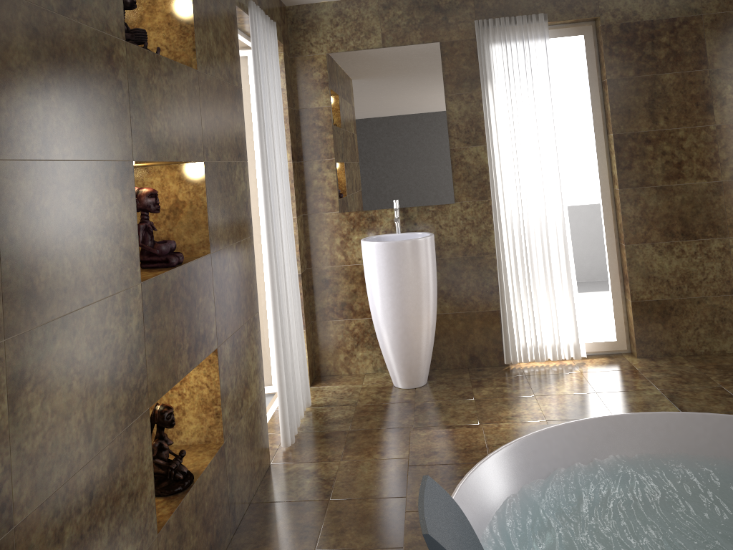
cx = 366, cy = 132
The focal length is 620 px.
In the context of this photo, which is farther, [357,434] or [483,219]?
[483,219]

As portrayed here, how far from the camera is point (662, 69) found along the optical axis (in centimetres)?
399

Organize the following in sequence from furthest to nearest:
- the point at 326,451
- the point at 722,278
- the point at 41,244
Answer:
the point at 722,278 → the point at 326,451 → the point at 41,244

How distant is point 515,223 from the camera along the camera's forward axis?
4.02 meters

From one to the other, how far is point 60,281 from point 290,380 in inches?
79.0

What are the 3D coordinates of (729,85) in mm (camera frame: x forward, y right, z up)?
(3945, 2312, 300)

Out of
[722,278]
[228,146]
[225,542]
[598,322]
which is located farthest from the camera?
[598,322]

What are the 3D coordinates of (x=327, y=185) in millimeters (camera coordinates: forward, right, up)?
(4160, -262, -358)

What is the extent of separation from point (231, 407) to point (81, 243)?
4.12 ft

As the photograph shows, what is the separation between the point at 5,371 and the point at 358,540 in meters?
1.61

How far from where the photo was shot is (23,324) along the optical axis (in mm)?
1278

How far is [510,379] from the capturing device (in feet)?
12.2

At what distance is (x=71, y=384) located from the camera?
1422 mm

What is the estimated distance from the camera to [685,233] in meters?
3.92

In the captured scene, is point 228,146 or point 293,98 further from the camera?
point 293,98

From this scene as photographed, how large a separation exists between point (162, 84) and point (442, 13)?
2467 mm

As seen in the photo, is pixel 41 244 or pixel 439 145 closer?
pixel 41 244

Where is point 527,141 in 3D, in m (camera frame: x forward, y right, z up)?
(4.05, 1.05, -0.06)

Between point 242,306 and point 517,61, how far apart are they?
93.6 inches

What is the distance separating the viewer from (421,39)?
4.15 m

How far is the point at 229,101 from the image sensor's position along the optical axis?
279 centimetres

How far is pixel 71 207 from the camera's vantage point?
58.6 inches

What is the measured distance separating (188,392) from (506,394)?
75.8 inches
